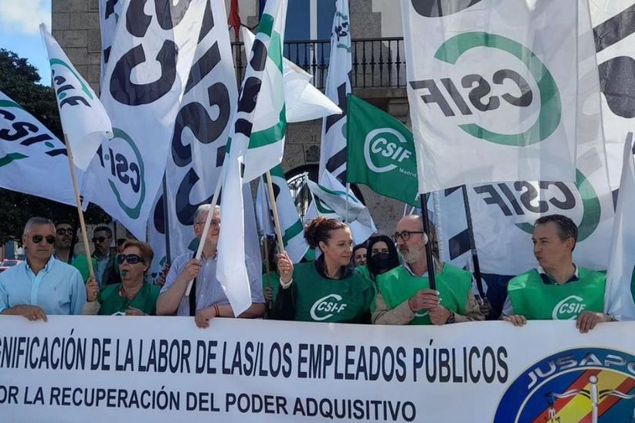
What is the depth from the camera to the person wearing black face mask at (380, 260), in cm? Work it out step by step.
Edge pixels: (374, 235), (374, 281)
Actual size parallel to the image plane ≈ 34.1 cm
Size in the image = 281 - 235 = 46 px
Focal length ≈ 810 px
Depth = focal length * actual size / size in the image = 810 * 34.1 / 46 = 600.5 cm
